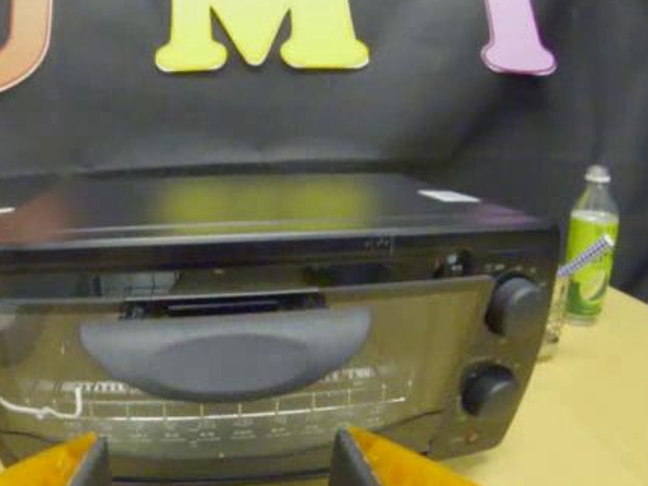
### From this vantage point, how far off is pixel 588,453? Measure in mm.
Maybe 272 mm.

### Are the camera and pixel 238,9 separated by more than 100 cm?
nope

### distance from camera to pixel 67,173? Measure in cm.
72.9 cm, roughly.

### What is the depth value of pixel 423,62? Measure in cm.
Approximately 85.3 cm.

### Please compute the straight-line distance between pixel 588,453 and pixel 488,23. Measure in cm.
Somewhere around 89.7 cm.

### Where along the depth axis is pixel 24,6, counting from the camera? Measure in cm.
Its depth is about 67.8 cm.

